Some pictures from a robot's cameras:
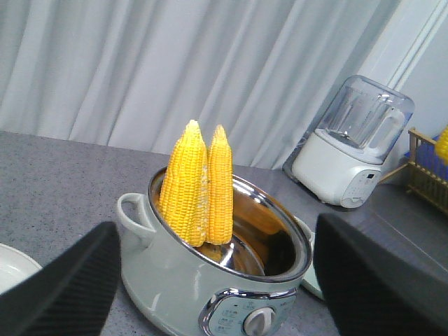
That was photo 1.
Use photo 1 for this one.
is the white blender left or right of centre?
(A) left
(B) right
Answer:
(B)
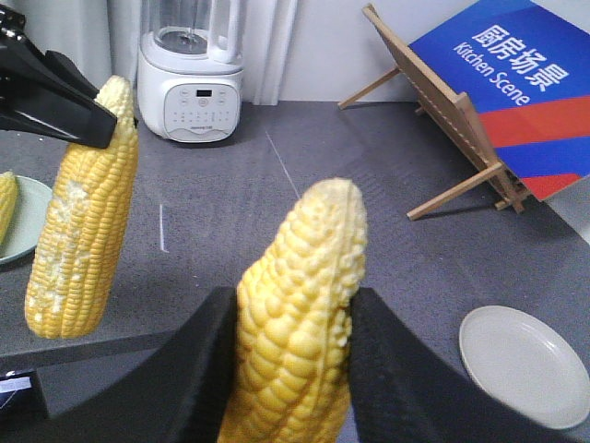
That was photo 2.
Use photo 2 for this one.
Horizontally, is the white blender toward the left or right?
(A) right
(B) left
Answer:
(B)
